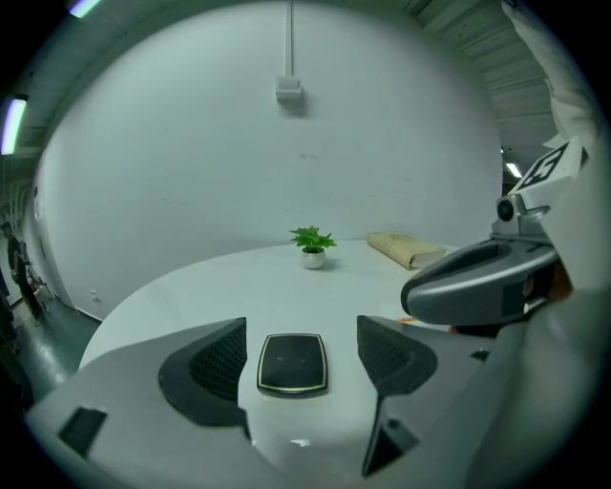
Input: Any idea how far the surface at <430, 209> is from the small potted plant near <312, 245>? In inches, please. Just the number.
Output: 28.5
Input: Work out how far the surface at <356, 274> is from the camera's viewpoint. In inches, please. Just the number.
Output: 12.8
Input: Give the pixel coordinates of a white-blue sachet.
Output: not in this picture
